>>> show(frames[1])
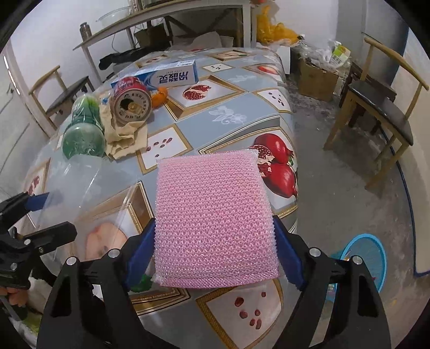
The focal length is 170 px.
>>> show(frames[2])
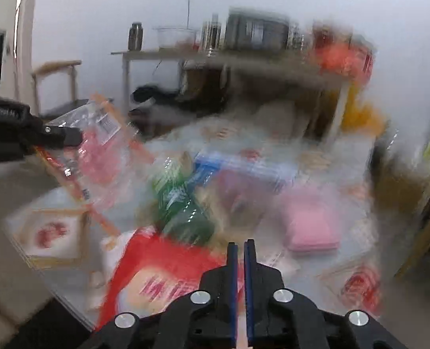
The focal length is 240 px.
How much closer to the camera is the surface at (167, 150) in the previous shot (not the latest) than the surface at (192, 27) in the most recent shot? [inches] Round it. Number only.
81

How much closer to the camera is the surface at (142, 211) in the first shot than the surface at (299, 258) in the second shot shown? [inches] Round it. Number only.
6

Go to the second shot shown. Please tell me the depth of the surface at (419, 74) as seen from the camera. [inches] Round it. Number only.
54

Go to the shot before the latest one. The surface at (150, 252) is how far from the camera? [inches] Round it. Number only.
3

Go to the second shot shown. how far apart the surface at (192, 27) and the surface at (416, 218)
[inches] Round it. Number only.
105

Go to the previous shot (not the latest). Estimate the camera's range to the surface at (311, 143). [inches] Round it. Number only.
32

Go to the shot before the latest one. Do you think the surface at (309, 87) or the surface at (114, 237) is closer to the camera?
surface at (114, 237)

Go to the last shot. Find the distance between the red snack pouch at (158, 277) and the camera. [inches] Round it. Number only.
9

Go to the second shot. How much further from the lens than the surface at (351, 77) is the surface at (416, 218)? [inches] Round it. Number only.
18

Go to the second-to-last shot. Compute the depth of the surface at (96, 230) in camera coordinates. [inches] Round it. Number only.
6

